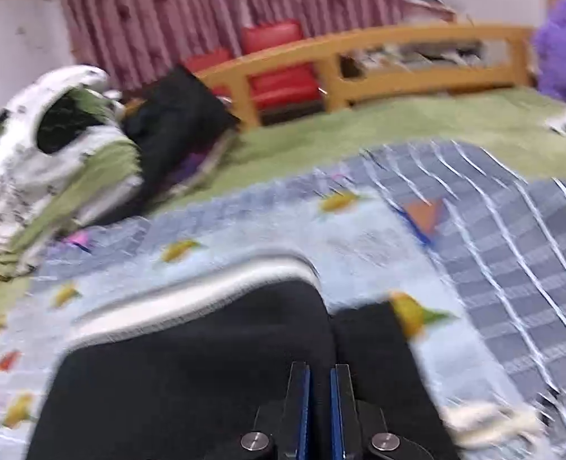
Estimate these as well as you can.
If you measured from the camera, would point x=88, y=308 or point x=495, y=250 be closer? point x=495, y=250
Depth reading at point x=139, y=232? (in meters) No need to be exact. 0.65 m
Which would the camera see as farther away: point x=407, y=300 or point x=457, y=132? point x=457, y=132
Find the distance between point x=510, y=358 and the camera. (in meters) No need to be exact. 0.21 m
